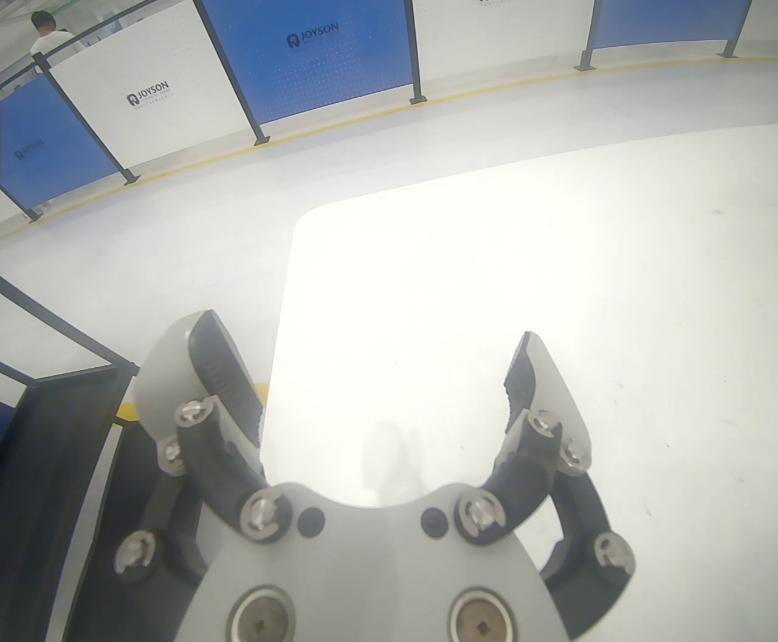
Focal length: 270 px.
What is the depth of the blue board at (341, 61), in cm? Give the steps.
Real size ≈ 128.5 cm
Edge pixels: (228, 61), (409, 61)
Apparent size = 409 - 228 = 181 px
Distance from the camera = focal length * real size / apparent size = 270 * 128.5 / 181 = 191.7 cm
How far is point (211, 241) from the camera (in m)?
1.747
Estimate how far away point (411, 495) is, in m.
0.198
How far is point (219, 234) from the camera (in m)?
1.775
